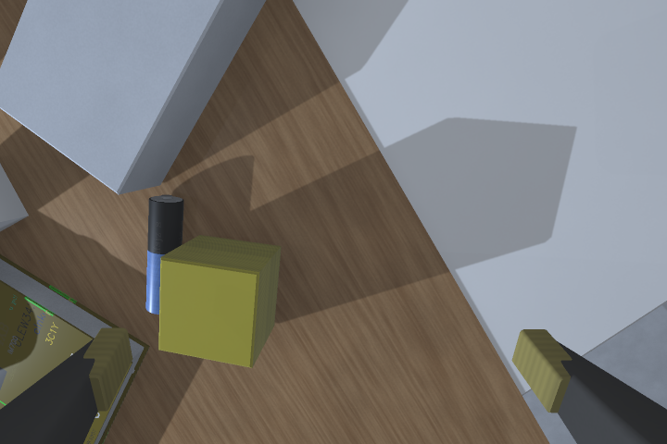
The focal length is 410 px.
- gripper-frame offset to the box at (119, 79)?
(A) 7 cm left / 6 cm down / 6 cm forward
(B) 7 cm right / 6 cm up / 6 cm forward
(C) 7 cm right / 6 cm down / 6 cm forward
(D) 7 cm left / 6 cm up / 6 cm forward
- (D)
- Test item: indicate whether the block at (219, 299) is located left or right of the gripper.
(A) right
(B) left
- (B)
- How far past the fingertips, in the pointing direction, is the block at (219, 299)?
(A) 2 cm
(B) 6 cm
(C) 3 cm
- (C)
- Which way to the battery at (161, 240) from the tool tip, left or right?
(A) right
(B) left
- (B)
